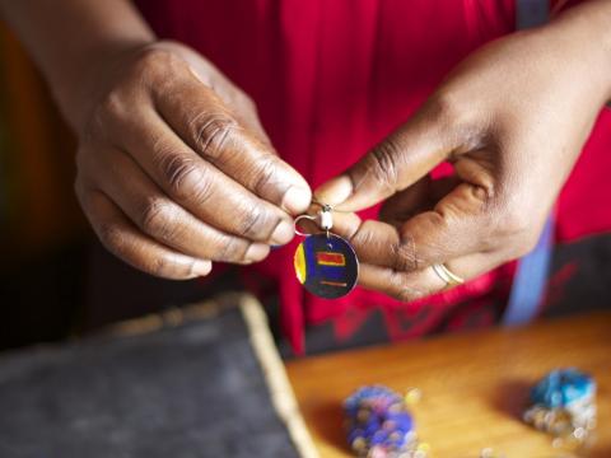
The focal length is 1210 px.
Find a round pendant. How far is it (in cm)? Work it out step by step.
Location: (326, 266)
Edges: (303, 241), (350, 290)
Size in the image = √((350 − 303)² + (290 − 241)²) = 68 px
Physical size ≈ 2.5 cm
Depth = focal length × physical size / size in the image = 1210 × 2.5 / 68 = 44.5 cm
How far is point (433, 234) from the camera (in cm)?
43.1
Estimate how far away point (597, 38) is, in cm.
43.7
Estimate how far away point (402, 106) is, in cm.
50.3
